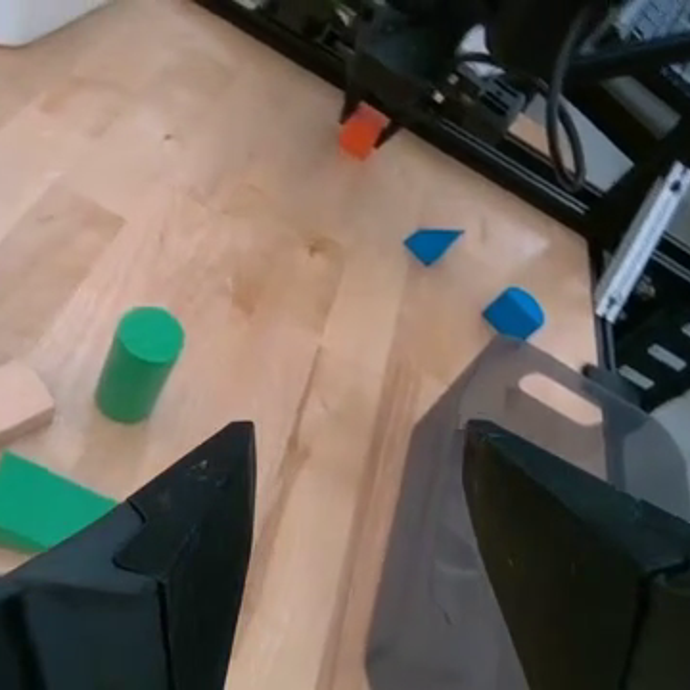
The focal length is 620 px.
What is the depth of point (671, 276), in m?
0.63
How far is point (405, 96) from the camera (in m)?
0.39
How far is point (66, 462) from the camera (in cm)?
28.4
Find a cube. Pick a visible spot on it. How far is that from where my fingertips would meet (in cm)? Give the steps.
Where the fingertips would meet: at (356, 459), depth: about 11.0 cm
Cube: at (363, 131), depth: about 51.0 cm
Forward = object depth - fingertip depth = 51.0 - 11.0 = 40.0 cm
Right of the fingertips: about 4.3 cm
Down from the fingertips: about -20.0 cm
Total distance = sqrt(forward^2 + right^2 + down^2) = sqrt(40.0^2 + 4.3^2 + (-20.0)^2) = 44.9 cm
